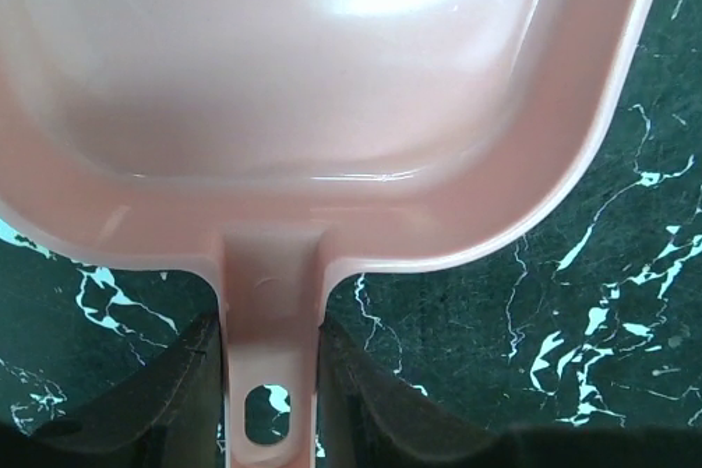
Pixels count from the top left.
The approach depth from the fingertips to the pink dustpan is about 3.3 centimetres.
